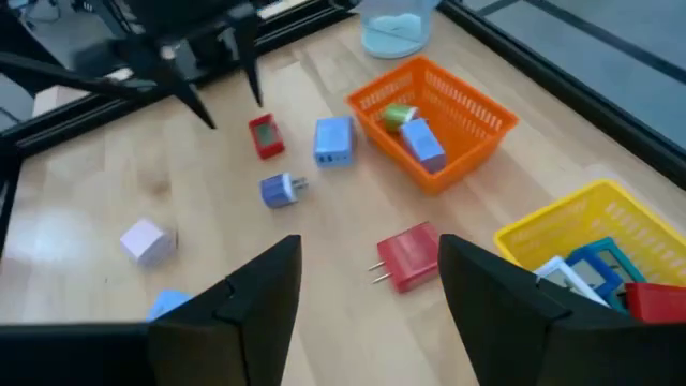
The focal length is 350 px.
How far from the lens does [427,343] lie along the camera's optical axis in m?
0.29

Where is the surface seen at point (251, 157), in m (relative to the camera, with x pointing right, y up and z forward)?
(-0.119, 0.045, 0.460)

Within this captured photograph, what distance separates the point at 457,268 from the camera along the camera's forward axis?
9.2 cm

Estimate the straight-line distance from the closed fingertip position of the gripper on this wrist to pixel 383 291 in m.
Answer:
0.23

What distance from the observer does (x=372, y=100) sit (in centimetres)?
42.1

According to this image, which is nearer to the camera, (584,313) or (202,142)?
(584,313)

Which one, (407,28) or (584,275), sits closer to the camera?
(584,275)

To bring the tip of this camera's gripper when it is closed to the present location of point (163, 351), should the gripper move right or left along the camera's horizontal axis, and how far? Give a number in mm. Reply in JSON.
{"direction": "left", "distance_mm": 30}

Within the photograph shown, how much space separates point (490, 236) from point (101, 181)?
51.2 centimetres

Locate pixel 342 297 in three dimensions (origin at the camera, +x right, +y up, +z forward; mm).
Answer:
(1, -101, 331)

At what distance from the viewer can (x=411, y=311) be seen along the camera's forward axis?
0.31m

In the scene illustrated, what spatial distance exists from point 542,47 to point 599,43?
24.5 cm

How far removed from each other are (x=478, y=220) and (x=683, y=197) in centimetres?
18.3

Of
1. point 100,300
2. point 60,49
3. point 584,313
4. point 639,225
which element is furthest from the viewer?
point 60,49

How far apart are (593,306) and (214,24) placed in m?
0.31

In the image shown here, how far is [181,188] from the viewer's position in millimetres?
453

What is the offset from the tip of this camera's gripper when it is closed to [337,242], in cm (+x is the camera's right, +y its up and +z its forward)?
(-1.5, -3.6, 25.6)

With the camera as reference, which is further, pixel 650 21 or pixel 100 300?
pixel 650 21

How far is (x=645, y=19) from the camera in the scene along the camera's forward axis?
5.429ft

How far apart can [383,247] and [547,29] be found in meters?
1.96

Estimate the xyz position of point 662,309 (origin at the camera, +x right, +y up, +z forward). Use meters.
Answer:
(0.228, -0.084, 0.245)

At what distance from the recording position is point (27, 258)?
1.432ft

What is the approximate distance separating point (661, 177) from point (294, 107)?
0.43 meters

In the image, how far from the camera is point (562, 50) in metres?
1.65

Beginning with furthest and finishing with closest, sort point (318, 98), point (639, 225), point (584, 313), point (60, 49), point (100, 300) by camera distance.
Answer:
point (60, 49) > point (318, 98) > point (100, 300) > point (639, 225) > point (584, 313)

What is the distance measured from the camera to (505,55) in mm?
467

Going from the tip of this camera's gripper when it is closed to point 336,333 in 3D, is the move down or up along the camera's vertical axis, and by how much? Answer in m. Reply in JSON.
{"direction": "down", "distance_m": 0.111}
